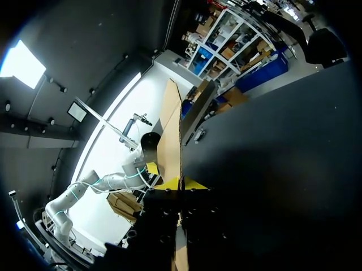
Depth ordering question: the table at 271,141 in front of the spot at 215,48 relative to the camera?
yes
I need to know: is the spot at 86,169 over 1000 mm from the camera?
yes
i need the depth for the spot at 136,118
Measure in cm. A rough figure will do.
Approximately 182 cm.
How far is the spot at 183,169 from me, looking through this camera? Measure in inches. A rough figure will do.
Roughly 23 in.
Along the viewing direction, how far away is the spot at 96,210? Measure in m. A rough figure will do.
Depth: 2.42 m.
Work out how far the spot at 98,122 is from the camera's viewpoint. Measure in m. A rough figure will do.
The spot at 98,122 sits about 2.84 m away.
